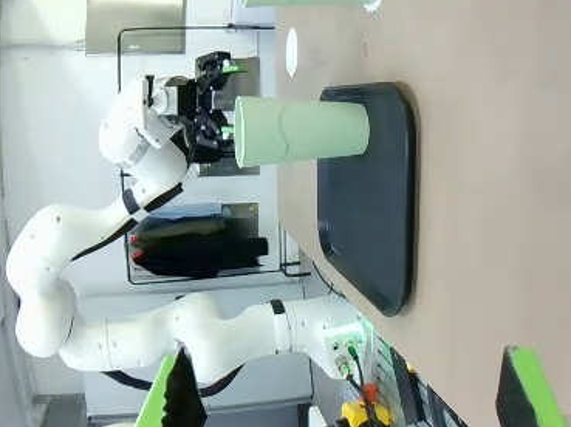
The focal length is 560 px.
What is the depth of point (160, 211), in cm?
431.6
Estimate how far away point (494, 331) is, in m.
0.442
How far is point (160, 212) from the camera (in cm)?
431.6
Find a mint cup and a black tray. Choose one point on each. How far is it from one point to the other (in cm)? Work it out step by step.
Mint cup: at (277, 130), depth ≈ 64.0 cm
Black tray: at (367, 192), depth ≈ 70.1 cm
Difference across the image ≈ 12.7 cm
Depth difference = 70.1 - 64.0 = 6.1 cm
Total distance = √(difference across the image² + depth difference²) = √(12.7² + 6.1²) = 14.1 cm
